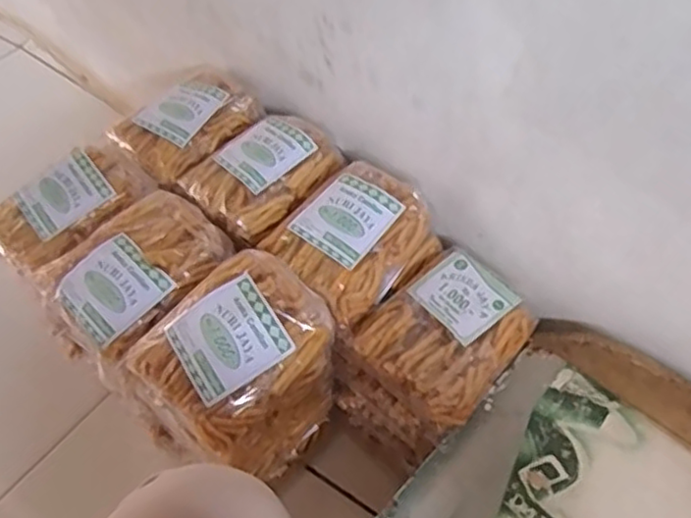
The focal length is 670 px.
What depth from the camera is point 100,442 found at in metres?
0.880

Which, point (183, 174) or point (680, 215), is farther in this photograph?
point (183, 174)

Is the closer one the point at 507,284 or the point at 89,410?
the point at 507,284

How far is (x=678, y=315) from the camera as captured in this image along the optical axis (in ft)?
2.058

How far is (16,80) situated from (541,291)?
1.139m

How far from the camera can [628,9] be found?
1.629ft

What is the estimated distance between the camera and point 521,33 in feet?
1.878

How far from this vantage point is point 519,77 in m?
0.601

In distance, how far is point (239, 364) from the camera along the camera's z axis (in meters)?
0.629

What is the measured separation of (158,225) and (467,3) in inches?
15.39

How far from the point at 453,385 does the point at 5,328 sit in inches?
34.79

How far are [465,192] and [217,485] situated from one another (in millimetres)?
439

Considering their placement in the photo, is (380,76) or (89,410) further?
(89,410)

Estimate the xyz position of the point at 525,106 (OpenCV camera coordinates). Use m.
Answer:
(0.164, -0.139, 0.614)

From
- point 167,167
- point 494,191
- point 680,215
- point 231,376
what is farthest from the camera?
point 167,167

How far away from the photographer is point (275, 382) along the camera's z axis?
640mm

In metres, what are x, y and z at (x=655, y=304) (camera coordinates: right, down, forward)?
(0.293, 0.043, 0.641)

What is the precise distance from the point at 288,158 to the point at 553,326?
1.171 ft

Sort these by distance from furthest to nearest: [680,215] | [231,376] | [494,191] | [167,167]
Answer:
[167,167] > [494,191] > [231,376] > [680,215]

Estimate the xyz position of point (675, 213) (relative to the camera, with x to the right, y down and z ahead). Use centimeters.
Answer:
(27.4, -3.8, 56.1)

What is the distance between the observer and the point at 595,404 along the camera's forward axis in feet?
2.284

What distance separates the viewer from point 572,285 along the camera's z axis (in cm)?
70.0

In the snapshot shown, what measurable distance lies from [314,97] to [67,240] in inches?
13.49
